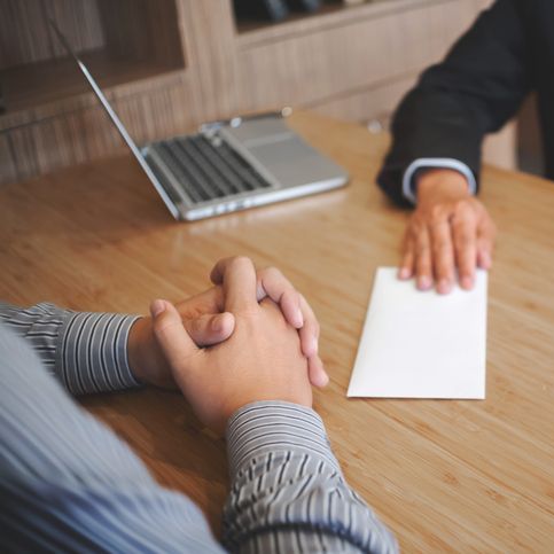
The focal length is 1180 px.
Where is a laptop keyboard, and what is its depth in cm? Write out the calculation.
Position in the image: (208, 168)
Edges: (153, 147), (268, 187)
Apparent span = √((268 − 153)² + (187 − 147)²) = 122 px
Actual span ≈ 13.5 cm
Depth = focal length × actual span ÷ apparent span = 1180 × 13.5 ÷ 122 = 130.6 cm
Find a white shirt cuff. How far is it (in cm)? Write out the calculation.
Position in the image: (436, 164)
Edges: (404, 178), (471, 171)
Apparent span = √((471 − 404)² + (178 − 171)²) = 67 px
Actual span ≈ 7.2 cm
Depth = focal length × actual span ÷ apparent span = 1180 × 7.2 ÷ 67 = 126.8 cm
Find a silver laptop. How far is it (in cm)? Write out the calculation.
Position in the image: (226, 163)
Edges: (63, 46), (341, 186)
Apparent span = √((341 − 63)² + (186 − 46)²) = 311 px
Actual span ≈ 34.3 cm
Depth = focal length × actual span ÷ apparent span = 1180 × 34.3 ÷ 311 = 130.1 cm
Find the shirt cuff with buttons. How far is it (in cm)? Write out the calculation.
Position in the image: (275, 434)
Edges: (225, 434), (326, 434)
Apparent span = 326 − 225 = 101 px
Actual span ≈ 7.7 cm
Depth = focal length × actual span ÷ apparent span = 1180 × 7.7 ÷ 101 = 90.0 cm
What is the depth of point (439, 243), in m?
1.147
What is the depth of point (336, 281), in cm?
112.3
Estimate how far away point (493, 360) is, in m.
1.010
